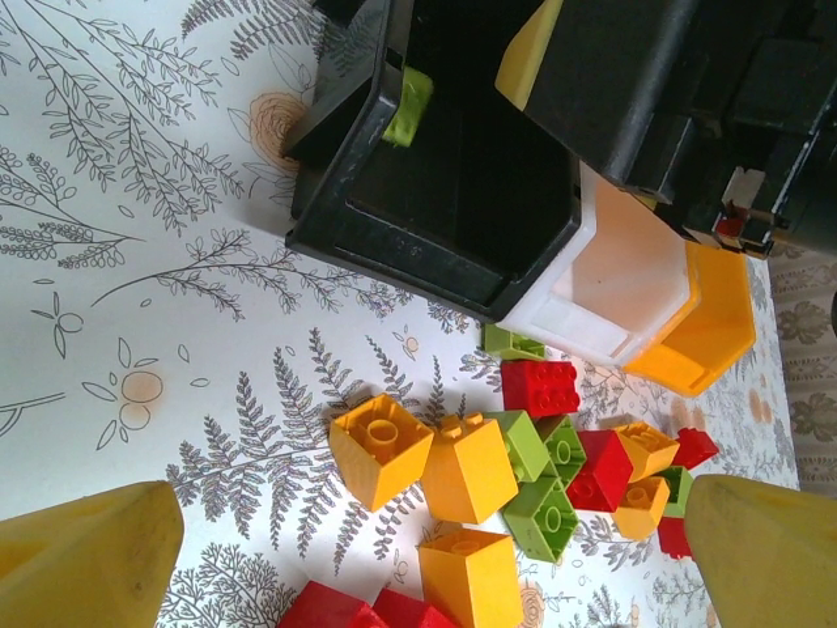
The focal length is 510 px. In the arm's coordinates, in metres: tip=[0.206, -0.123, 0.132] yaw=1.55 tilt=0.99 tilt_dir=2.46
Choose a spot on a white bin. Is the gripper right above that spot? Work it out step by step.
White bin: at (615, 281)
Spot straight below the gripper: (198, 482)
Offset right in the image ~ 0.251 m
Offset up in the image ~ 0.120 m
Image right, in the arm's axes = (cos(yaw), sin(yaw)) = (cos(1.55), sin(1.55)) = (0.021, 1.000)
Image up, in the arm's axes = (-sin(yaw), cos(yaw)) = (-1.000, 0.021)
Move = offset right * image right + offset up * image up = 0.251 * (0.021, 1.000) + 0.120 * (-1.000, 0.021) = (-0.115, 0.254) m
Target = tip + move = (0.206, -0.123) + (-0.115, 0.254) = (0.091, 0.131) m
Distance to move = sqrt((-0.115)**2 + 0.254**2) = 0.279 m
Lined up (within 0.02 m)? 0.279 >= 0.02, so no
